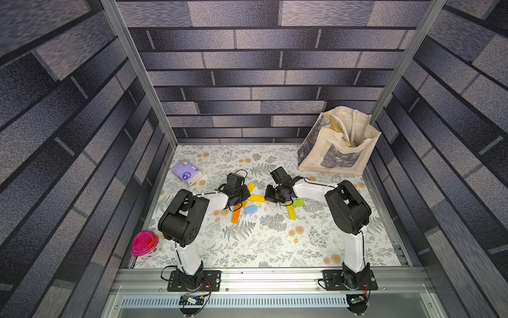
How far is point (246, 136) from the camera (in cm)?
123.6
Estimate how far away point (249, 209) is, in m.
0.956
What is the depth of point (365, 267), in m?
0.650
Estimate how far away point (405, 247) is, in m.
0.883
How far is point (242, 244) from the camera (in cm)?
84.6
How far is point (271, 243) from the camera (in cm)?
84.9
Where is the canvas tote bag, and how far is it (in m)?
(337, 140), 0.889 m
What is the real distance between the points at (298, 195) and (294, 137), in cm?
60.9
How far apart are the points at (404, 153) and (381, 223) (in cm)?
34.3
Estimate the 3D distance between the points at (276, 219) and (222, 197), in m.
0.353
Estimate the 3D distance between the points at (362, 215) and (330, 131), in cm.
46.9
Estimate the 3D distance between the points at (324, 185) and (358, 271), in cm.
30.7
